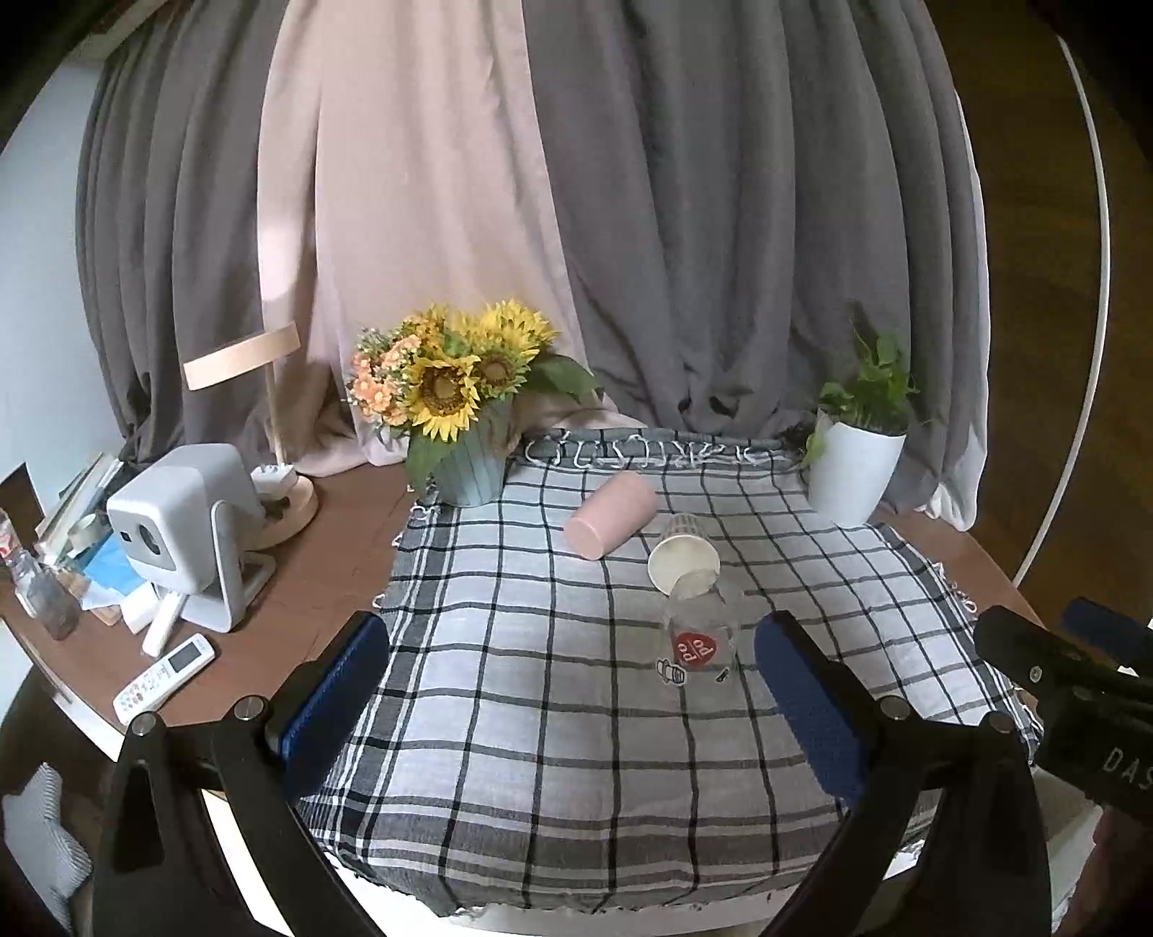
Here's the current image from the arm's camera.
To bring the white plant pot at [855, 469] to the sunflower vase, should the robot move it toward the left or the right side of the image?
left

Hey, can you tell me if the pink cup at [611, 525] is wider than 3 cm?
yes

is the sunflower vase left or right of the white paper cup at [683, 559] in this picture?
left

